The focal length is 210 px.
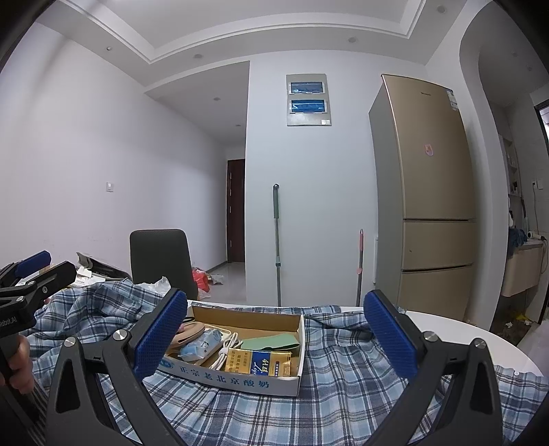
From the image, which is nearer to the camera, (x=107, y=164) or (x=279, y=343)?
(x=279, y=343)

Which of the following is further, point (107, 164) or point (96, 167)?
point (107, 164)

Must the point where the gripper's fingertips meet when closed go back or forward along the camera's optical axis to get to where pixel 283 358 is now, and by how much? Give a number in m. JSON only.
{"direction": "forward", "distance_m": 0.114}

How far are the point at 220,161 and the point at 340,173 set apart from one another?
3.153m

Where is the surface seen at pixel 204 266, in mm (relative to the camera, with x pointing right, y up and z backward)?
(-1169, -631, -3418)

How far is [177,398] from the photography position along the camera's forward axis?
7.35 inches

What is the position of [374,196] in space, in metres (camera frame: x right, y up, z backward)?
(0.703, 0.229, -1.346)

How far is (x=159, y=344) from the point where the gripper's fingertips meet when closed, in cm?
7.8

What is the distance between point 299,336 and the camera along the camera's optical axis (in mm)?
359

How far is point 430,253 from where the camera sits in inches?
32.97

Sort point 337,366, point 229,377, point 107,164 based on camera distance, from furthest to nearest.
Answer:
point 107,164 → point 337,366 → point 229,377

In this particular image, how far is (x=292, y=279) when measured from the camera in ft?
4.809

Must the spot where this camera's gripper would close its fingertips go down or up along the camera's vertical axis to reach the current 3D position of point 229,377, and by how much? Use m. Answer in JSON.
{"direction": "down", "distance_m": 0.150}

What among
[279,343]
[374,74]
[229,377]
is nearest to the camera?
[229,377]

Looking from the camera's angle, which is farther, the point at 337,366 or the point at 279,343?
the point at 279,343

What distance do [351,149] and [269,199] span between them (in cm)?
69.7

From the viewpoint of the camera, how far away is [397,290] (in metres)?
0.933

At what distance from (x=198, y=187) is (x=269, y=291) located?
2.352 meters

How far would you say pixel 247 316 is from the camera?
1.311 ft

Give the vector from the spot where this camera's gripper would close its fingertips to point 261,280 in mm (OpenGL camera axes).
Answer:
(-85, -337, -1378)

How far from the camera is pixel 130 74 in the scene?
4.465 ft

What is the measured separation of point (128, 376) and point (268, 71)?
6.490ft

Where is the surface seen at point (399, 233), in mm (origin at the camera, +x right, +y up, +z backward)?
(640, -23, -932)

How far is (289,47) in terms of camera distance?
1.361m

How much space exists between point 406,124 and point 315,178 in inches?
29.06

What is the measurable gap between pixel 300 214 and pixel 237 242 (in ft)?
9.969

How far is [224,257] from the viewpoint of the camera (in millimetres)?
4228
